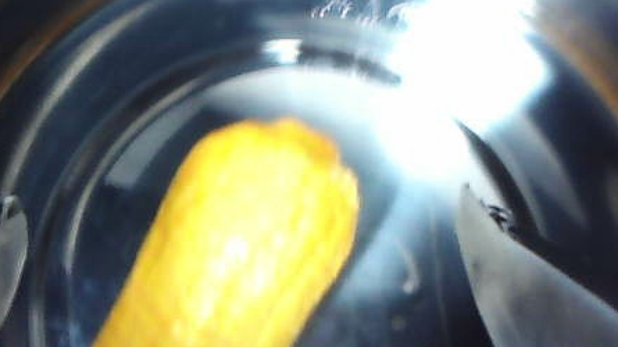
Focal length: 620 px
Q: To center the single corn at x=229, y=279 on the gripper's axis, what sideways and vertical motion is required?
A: left by 0.003 meters / down by 0.005 meters
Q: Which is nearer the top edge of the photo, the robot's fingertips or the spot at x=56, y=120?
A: the spot at x=56, y=120
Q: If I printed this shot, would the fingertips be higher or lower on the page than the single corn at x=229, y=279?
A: higher
